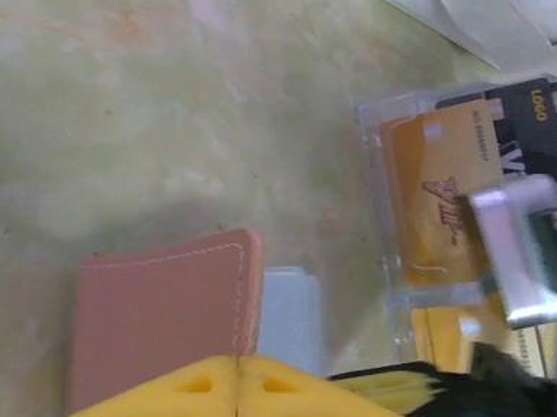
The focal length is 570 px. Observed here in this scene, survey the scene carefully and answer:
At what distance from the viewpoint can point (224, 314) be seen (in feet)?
0.402

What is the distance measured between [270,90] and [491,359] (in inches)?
5.32

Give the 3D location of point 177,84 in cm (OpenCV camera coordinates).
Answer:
(-3.8, -4.6, 20.8)

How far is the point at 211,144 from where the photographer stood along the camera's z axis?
216 mm

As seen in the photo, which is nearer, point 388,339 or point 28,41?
point 28,41

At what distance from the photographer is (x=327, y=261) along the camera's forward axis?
0.257m

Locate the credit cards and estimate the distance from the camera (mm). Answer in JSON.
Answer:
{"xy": [441, 188], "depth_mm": 287}

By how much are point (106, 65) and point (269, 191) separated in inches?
3.31

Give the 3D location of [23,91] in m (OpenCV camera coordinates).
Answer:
(-0.076, -0.035, 0.163)

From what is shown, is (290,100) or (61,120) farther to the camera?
(290,100)

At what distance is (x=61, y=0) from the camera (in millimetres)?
176

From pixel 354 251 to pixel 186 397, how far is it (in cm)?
20.4

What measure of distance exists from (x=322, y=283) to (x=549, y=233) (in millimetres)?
110

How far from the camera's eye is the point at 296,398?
0.252ft

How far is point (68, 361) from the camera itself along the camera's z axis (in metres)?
0.161

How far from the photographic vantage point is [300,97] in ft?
0.860

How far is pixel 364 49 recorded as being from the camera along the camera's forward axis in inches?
12.27

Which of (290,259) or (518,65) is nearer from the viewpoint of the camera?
(290,259)
